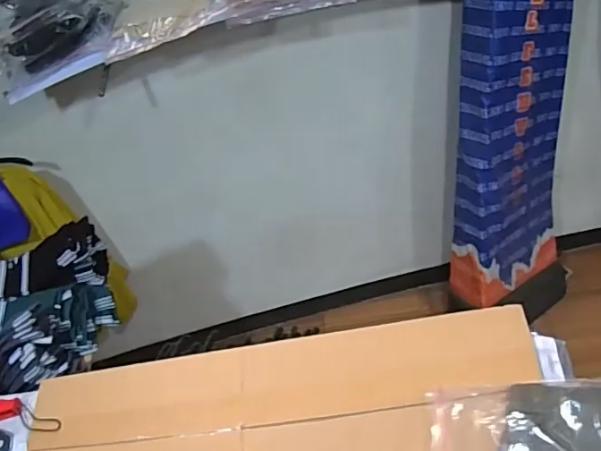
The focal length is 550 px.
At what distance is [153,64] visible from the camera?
1.51 meters

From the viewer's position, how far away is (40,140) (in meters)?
1.58

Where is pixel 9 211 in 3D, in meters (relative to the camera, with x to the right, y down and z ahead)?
(-0.794, -0.080, 1.360)

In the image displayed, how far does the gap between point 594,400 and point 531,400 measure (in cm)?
7.6

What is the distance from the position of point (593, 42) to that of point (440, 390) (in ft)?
4.74

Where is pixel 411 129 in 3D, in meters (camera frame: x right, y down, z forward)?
(0.331, -0.305, 1.665)

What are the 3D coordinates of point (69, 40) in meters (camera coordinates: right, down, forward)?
(-0.555, -0.471, 1.199)

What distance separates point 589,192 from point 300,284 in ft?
3.63

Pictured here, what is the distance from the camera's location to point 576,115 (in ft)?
5.38

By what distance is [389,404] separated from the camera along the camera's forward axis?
0.64 m

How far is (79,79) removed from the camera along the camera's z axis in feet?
4.95

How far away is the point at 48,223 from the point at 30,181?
141 mm

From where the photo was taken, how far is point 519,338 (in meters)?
0.66

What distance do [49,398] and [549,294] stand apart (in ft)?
5.17

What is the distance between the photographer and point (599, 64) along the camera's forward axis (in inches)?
62.56

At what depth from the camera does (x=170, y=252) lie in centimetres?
185.1

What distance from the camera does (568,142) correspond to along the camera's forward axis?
1.68 metres
